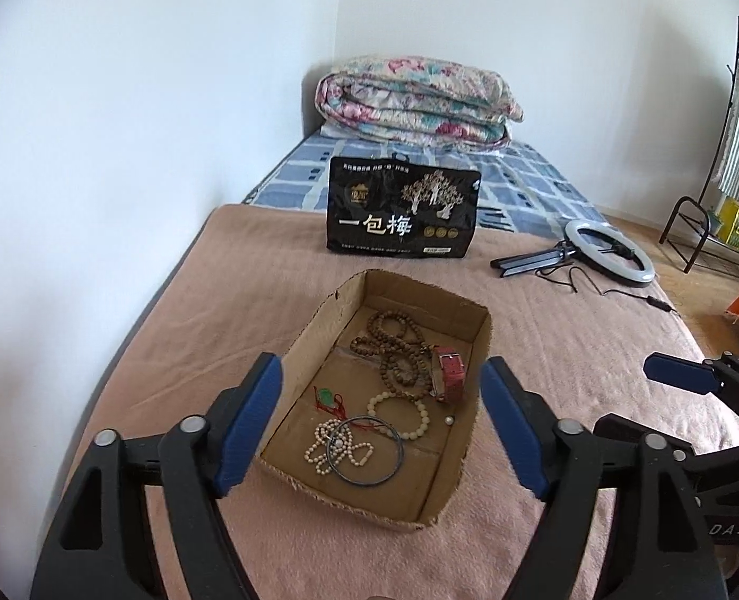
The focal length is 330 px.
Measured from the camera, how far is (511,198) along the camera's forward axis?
79.4 cm

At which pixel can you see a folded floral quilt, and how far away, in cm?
[414,98], 95.4 cm

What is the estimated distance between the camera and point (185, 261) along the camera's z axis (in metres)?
0.467

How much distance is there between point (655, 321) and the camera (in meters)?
0.443

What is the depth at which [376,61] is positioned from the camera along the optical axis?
2.889ft

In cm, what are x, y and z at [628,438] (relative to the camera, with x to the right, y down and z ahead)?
(11.4, 6.5, 10.2)

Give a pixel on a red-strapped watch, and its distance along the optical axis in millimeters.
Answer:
[448,373], 293 millimeters

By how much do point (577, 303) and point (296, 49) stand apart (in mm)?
1008

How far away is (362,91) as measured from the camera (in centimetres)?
93.6

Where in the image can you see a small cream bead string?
(336, 445)

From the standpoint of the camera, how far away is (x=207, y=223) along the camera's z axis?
0.531 metres

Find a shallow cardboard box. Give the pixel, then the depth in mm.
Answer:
[444, 475], 248 mm

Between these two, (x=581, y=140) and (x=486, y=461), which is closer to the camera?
(x=486, y=461)

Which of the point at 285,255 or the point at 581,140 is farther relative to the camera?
the point at 581,140

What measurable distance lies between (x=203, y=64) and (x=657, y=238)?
2.413 m

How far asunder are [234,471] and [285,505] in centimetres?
22.0

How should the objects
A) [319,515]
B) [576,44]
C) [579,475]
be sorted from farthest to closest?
[576,44] > [319,515] > [579,475]

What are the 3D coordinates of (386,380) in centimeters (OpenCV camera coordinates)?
(1.8, 8.5, 33.9)

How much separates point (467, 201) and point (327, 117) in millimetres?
757

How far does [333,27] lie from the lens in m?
1.075

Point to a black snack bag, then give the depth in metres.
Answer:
(403, 212), 0.484 metres

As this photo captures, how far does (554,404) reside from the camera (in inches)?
13.05

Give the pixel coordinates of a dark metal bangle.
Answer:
[365,448]
